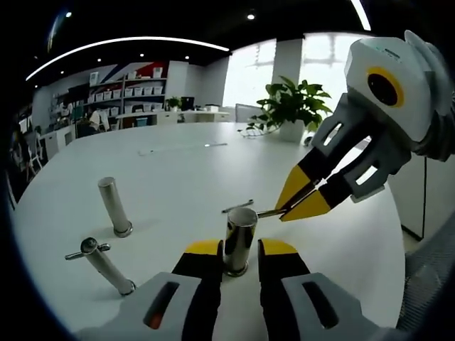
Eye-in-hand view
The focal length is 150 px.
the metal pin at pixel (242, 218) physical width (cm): 2
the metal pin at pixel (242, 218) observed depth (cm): 9
